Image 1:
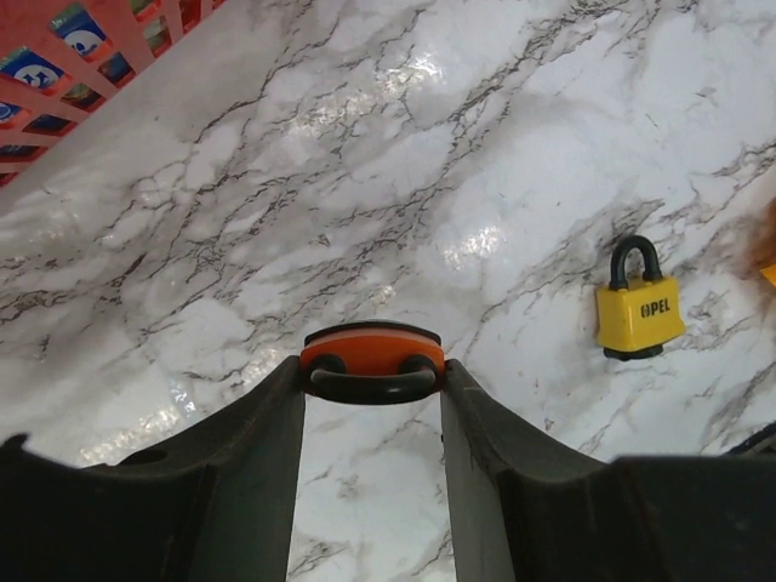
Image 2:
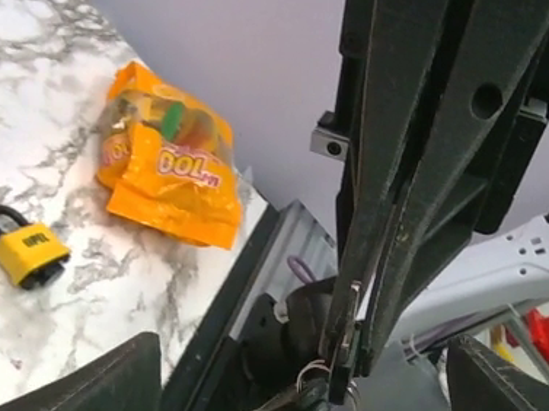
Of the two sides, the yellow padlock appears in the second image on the left.
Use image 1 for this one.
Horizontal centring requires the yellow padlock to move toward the left.
